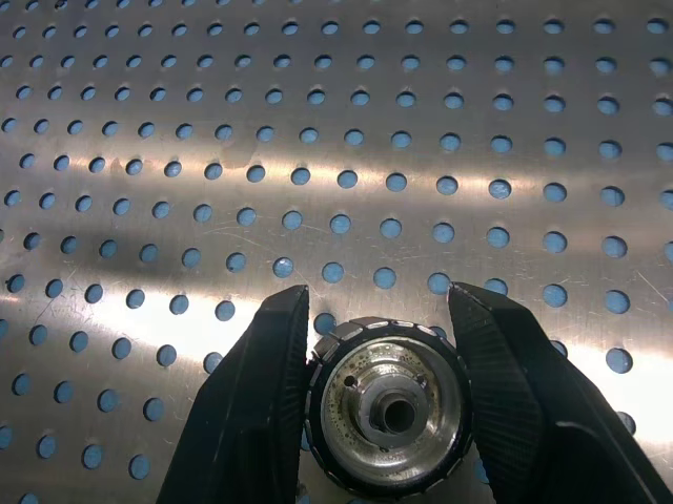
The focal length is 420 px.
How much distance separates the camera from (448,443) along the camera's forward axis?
0.260ft

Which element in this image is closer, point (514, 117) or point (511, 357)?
point (511, 357)

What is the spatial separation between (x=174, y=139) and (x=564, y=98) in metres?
0.14

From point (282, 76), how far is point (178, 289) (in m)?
0.09

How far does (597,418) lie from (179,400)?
108 millimetres

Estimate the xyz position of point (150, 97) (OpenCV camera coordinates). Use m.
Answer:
(-0.072, -0.062, 0.166)

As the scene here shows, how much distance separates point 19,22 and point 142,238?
5.39 inches

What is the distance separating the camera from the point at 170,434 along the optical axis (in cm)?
12.0

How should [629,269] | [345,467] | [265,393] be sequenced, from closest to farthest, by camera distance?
1. [265,393]
2. [345,467]
3. [629,269]

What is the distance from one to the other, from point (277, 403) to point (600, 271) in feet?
0.35

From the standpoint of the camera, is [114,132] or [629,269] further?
[114,132]

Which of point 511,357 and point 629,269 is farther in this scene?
point 629,269

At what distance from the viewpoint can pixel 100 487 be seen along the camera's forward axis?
11.7 cm

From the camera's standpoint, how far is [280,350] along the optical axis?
70mm

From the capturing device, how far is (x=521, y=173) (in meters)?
0.13

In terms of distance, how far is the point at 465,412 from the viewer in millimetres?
81

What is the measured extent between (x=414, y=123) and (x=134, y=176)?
10.4cm

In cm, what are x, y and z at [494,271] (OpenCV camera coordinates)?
(5.0, 0.6, 12.5)

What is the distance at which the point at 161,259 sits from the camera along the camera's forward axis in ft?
0.46

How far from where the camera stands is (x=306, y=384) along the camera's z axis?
0.08 m

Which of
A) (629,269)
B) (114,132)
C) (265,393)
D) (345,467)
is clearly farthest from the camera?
(114,132)

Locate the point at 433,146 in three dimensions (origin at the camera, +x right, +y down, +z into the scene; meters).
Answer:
(0.036, -0.036, 0.141)

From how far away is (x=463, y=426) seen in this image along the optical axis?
8.0cm
